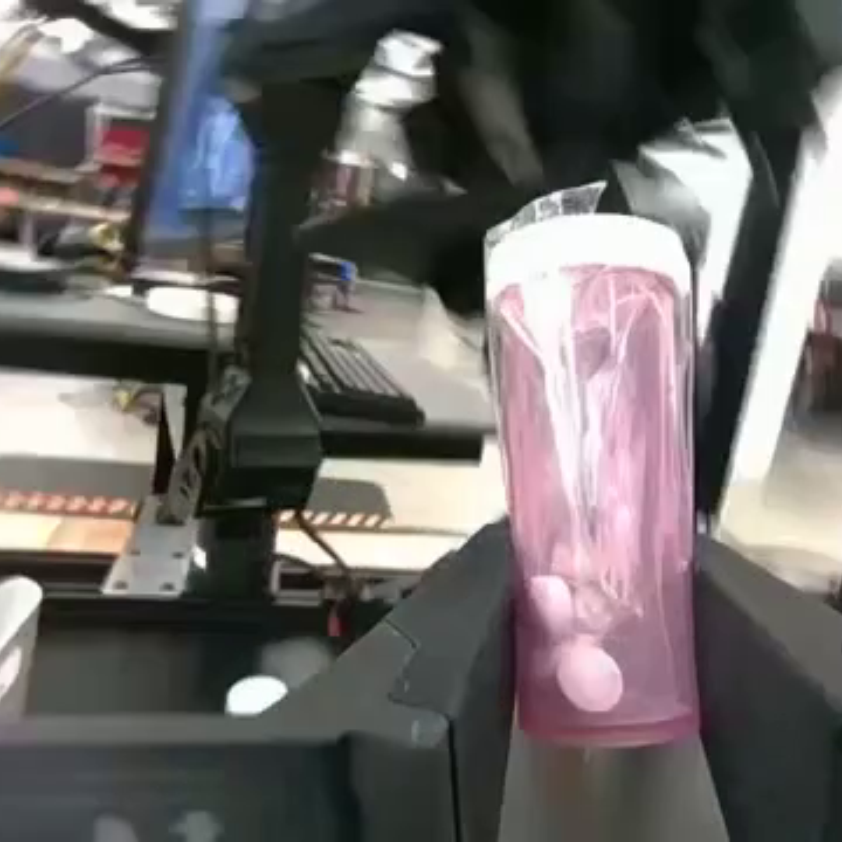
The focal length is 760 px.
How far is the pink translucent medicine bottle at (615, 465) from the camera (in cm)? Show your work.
Actual size ≈ 2.3 cm
Edges: (507, 470), (689, 463)
Size in the image = √((689 - 507)² + (470 - 463)²) = 182 px
Distance = focal length · actual size / size in the image = 760 · 2.3 / 182 = 9.6 cm
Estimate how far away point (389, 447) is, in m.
0.926
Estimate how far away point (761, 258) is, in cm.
54.9
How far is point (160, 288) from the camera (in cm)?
92.4
